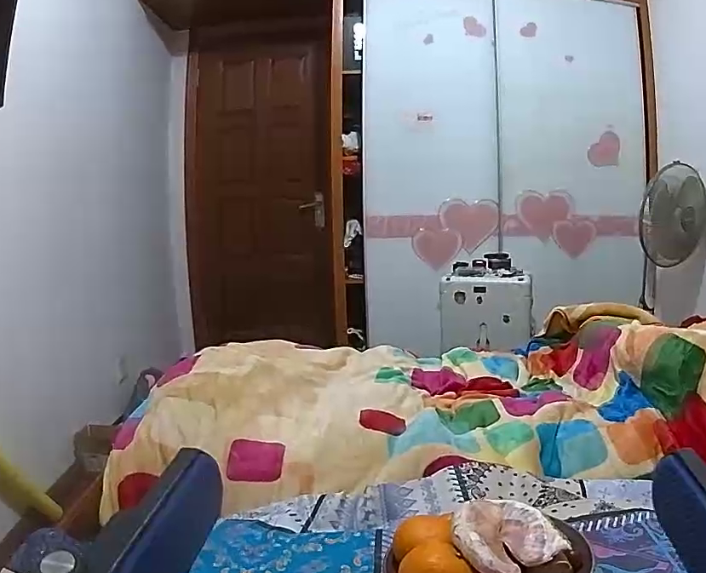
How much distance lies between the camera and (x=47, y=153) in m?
1.607

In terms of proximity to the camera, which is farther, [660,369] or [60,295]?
[60,295]

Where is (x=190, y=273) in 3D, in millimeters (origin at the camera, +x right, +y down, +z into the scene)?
(-959, -78, 2977)

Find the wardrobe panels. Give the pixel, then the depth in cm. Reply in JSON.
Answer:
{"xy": [497, 156], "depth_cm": 226.4}

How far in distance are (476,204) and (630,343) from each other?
1.424m

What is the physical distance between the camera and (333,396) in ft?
3.319

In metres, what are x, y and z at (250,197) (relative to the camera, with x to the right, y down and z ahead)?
(-0.585, -0.497, 2.904)

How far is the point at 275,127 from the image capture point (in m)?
2.844

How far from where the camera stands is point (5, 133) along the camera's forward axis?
133.9 cm

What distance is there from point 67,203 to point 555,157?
82.65 inches

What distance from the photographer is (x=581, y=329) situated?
3.980ft

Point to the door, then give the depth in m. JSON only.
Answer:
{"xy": [259, 190], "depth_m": 2.898}

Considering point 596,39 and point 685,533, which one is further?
point 596,39

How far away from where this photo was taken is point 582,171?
88.39 inches

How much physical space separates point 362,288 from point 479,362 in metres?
1.158

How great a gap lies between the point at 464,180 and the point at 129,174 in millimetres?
1600

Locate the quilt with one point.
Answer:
(438,411)

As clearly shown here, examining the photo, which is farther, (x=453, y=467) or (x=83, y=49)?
(x=83, y=49)

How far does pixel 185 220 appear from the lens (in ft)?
9.626

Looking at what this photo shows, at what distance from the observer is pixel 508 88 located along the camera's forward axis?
2.216 m
